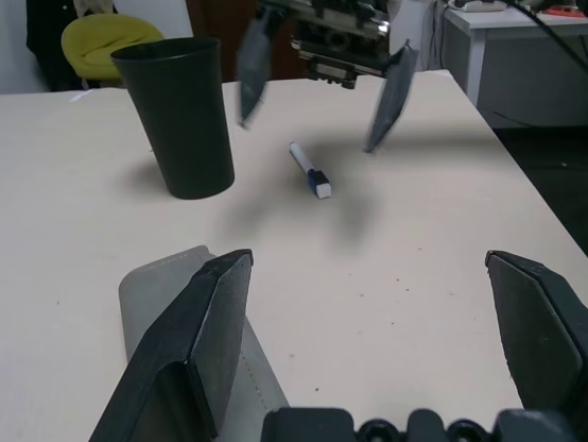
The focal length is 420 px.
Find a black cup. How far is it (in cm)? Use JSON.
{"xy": [171, 78], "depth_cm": 32.4}
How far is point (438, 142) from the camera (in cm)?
43.4
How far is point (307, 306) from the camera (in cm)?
24.6
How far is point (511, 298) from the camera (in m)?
0.104
